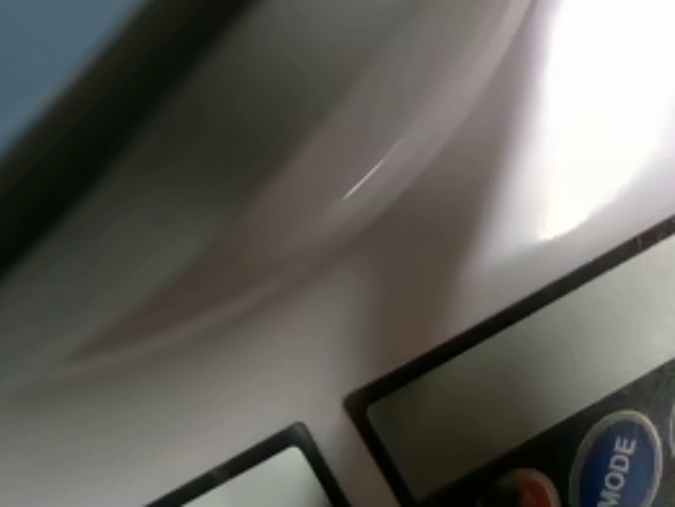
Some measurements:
Q: Looking at this photo, what's the depth of pixel (554,153)?
A: 100mm
Q: At what distance from the camera does pixel (464,29) appear?
A: 99mm
Q: Kindly provide the distance between pixel (521,203) and pixel (515,29).
A: 21mm
Q: Pixel (11,73) from pixel (464,29), distance?
A: 53mm
Q: How far is pixel (329,109) away from pixel (177,6)?
A: 22mm
